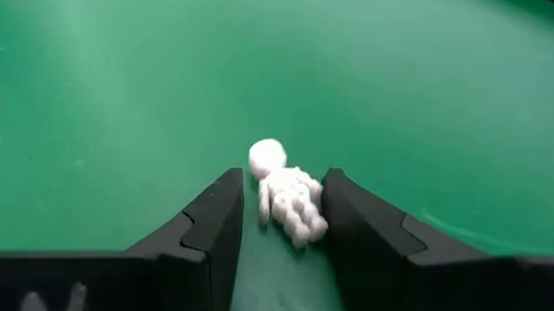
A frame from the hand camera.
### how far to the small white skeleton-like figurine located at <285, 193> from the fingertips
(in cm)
Approx. 0.8 centimetres

